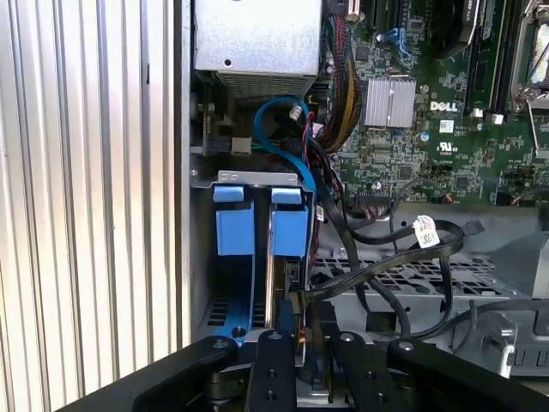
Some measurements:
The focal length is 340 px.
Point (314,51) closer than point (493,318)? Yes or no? yes
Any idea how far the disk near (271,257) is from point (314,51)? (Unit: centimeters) 11.5
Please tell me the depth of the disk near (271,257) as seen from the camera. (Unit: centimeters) 20.2
